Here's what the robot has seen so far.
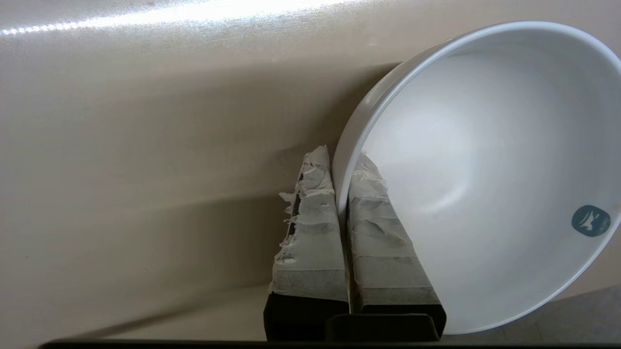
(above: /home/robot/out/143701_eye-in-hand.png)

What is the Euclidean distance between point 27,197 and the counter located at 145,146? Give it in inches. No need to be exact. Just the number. 2
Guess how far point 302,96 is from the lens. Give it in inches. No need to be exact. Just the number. 6
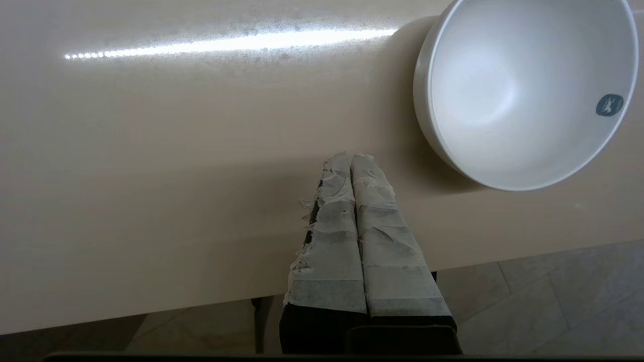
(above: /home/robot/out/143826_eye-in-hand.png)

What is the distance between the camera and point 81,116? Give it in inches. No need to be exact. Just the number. 7
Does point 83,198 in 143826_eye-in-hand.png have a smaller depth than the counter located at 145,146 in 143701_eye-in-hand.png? No
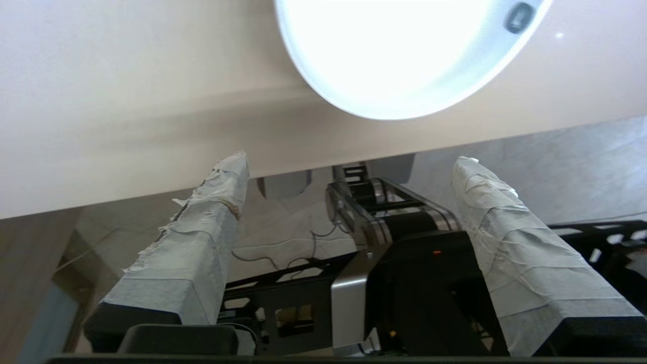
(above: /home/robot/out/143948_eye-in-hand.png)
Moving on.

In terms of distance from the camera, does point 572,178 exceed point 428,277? Yes
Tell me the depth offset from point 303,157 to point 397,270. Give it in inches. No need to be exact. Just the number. 9
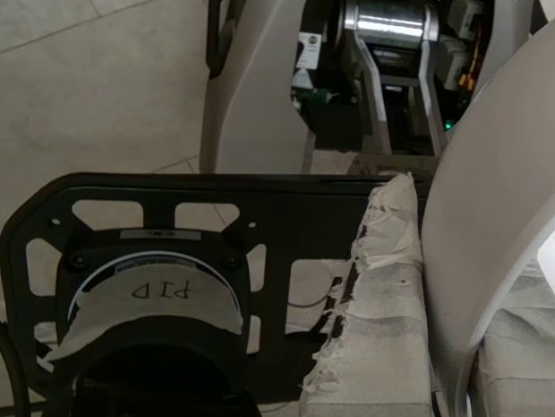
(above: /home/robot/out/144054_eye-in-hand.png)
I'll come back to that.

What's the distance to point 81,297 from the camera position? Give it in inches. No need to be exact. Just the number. 13
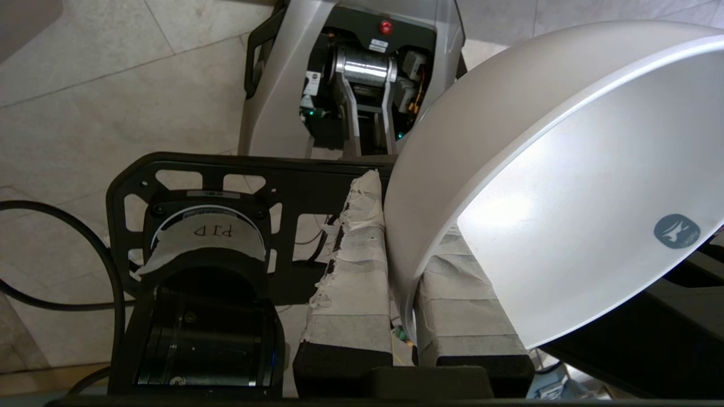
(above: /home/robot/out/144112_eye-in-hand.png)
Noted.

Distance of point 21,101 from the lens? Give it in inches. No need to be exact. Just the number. 38
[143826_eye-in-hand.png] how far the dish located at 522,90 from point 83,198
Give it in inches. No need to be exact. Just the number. 11
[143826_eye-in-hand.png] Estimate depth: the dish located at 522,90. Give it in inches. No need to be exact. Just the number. 8
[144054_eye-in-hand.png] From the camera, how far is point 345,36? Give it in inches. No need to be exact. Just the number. 37
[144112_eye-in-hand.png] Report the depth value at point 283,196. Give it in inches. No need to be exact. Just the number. 13
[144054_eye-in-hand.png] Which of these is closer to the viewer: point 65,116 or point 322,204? point 322,204
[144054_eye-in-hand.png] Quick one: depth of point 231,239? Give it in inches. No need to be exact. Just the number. 14
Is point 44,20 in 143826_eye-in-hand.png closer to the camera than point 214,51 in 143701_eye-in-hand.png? No
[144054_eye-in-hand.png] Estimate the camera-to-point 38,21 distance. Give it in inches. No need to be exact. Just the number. 43
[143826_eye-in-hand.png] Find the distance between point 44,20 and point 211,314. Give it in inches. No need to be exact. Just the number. 46
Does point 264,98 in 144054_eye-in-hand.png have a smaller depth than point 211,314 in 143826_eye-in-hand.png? Yes
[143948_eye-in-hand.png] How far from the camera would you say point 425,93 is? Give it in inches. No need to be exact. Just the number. 7
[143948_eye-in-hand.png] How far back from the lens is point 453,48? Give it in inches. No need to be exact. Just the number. 7
